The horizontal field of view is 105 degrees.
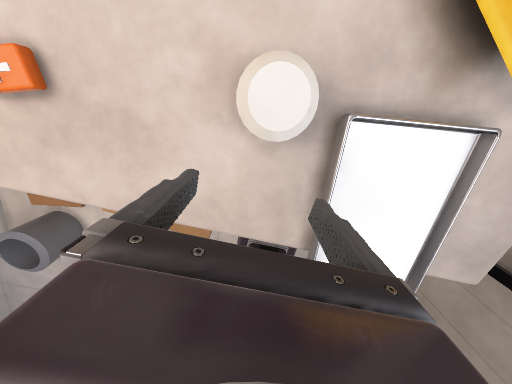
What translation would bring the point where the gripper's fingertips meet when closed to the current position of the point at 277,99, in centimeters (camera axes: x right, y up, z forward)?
(2.4, 10.6, 3.1)

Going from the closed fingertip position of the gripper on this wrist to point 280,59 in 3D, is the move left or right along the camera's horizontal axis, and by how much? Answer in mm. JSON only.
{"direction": "right", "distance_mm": 26}

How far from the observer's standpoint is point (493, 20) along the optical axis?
0.24 meters

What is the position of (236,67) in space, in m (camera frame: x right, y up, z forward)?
(-0.032, 0.202, 0.317)

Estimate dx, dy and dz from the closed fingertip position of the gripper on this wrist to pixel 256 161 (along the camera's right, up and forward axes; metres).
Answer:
(0.001, 0.062, 0.189)

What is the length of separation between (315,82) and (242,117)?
92 millimetres

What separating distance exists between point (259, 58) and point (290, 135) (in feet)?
0.30

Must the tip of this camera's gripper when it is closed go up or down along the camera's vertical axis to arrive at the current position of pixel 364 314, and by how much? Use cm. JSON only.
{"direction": "down", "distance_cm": 3.3}

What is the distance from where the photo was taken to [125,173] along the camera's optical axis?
0.38 m

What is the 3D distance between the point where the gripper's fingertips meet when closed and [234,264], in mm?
123

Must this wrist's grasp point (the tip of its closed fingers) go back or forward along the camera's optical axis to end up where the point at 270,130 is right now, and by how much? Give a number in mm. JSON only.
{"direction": "forward", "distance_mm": 43}

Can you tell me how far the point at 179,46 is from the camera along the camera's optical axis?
1.006 ft

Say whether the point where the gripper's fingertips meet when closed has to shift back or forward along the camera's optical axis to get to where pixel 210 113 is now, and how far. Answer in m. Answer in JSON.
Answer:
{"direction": "forward", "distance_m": 0.157}

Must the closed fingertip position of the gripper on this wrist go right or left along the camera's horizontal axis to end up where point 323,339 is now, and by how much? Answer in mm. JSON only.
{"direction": "right", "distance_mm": 16}

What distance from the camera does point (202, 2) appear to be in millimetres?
287

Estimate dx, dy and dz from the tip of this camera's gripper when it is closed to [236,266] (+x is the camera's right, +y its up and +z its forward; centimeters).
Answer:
(-0.7, -2.1, -12.2)

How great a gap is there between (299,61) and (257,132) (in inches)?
3.42

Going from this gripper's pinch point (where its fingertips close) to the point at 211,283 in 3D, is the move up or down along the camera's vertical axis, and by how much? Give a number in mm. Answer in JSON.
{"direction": "down", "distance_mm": 22}

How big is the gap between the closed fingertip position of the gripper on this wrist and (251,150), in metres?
0.20

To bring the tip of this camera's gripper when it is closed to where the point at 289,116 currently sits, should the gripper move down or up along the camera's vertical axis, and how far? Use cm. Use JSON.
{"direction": "up", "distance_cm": 9.0}
